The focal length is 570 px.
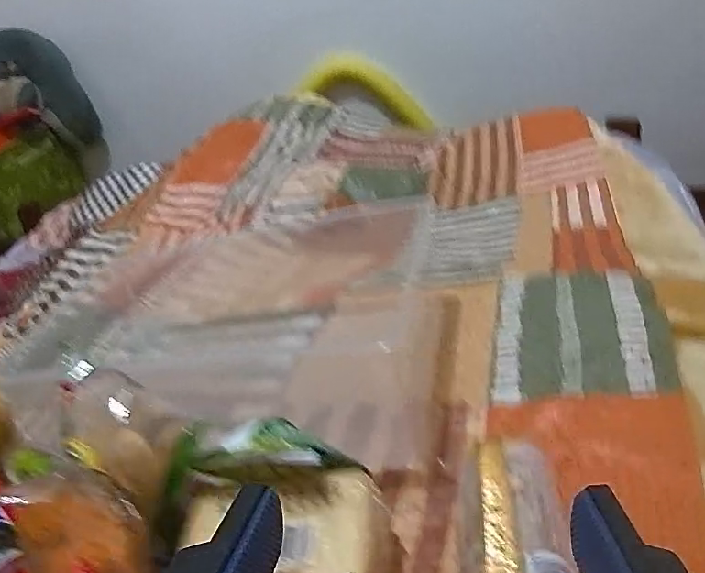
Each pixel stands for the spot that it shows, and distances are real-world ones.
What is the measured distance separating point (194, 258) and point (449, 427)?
1.155ft

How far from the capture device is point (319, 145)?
2.867 feet

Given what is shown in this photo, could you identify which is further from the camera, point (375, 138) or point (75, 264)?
point (375, 138)

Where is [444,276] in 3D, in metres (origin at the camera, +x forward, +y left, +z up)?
(0.402, -0.065, 0.008)

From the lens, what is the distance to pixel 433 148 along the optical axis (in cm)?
79.6

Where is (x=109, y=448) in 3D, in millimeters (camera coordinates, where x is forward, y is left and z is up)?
(211, 101, -63)

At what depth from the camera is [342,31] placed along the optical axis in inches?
60.34

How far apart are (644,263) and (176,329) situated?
0.407 metres

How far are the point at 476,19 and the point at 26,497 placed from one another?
1.587 meters

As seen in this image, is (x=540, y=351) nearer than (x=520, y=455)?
No

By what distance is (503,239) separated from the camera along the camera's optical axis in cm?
52.7

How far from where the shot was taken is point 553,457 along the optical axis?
0.227 m

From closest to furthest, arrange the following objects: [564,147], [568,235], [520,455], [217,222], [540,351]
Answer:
[520,455]
[540,351]
[568,235]
[564,147]
[217,222]

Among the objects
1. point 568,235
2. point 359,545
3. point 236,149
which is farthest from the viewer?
point 236,149

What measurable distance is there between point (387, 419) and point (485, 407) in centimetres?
6.3

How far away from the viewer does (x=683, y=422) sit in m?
0.221

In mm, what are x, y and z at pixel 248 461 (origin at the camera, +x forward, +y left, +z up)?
(205, 40, -65)

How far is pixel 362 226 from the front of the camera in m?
0.364

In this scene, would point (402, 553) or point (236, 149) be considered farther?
point (236, 149)

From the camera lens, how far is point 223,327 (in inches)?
16.52

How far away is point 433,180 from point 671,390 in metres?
0.510

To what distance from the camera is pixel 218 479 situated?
20.9 cm

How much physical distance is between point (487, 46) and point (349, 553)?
62.02 inches
